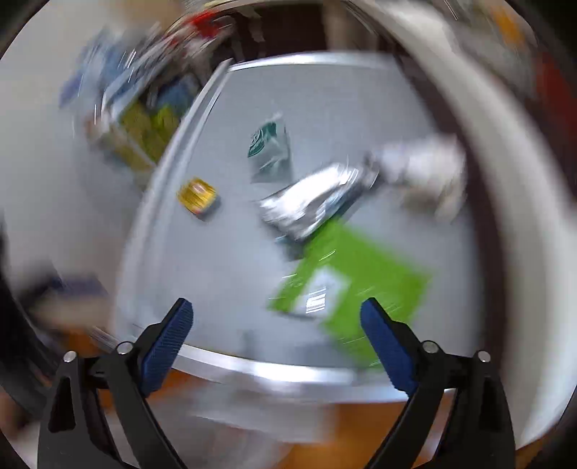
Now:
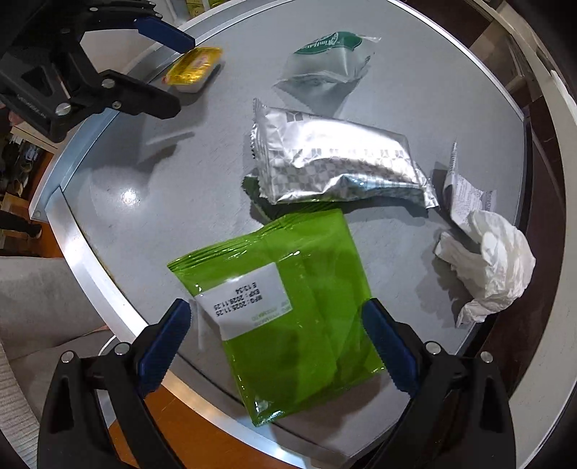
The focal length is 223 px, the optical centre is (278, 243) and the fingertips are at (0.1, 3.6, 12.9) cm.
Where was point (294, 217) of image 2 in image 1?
[315, 240]
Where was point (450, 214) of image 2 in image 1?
[386, 180]
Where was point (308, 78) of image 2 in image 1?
[266, 166]
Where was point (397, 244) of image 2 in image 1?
[374, 217]
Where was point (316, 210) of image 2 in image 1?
[324, 230]
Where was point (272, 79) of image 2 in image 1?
[248, 181]
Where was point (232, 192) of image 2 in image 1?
[272, 255]
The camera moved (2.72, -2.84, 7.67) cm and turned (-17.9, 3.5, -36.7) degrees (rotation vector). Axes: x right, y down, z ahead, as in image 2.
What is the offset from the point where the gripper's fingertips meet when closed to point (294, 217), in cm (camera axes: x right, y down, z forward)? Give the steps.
Match in image 1: (315, 240)
Lens distortion: small
Without the rotation = (315, 240) rotated by (17.9, -3.5, 36.7) degrees = (319, 193)
Shift in x = 319 − 294 = 25 px
Pixels from centre = 319 − 278 = 41 px
Depth = (focal length × move right − pixels from centre × move ahead) / shift = (223 × 2.72 − 41 × 7.67) / 25 = (606.56 − 314.47) / 25 = 292.09 / 25 = 11.7 cm
Right of the camera = (x − centre x) × depth / focal length = (294 − 278) × 11.7 / 223 = 0.8 cm
Down from the camera = (y − centre y) × depth / focal length = (217 − 243) × 11.7 / 223 = -1.4 cm
Offset = (right, down, depth) − fingertips = (0.8, -1.4, 11.7) − (0.1, 3.6, 12.9) = (0.7, -5.0, -1.2) cm
Between the fingers? no
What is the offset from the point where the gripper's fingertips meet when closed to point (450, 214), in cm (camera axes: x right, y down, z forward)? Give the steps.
Match in image 1: (386, 180)
Lens distortion: too large to triangulate
Estimated depth ≈ 12.0 cm
Right of the camera ≈ 12.1 cm
Down from the camera ≈ -2.0 cm
Offset = (right, down, depth) − fingertips = (12.1, -2.0, 12.0) − (0.1, 3.6, 12.9) = (12.0, -5.6, -0.9) cm
Between the fingers? no
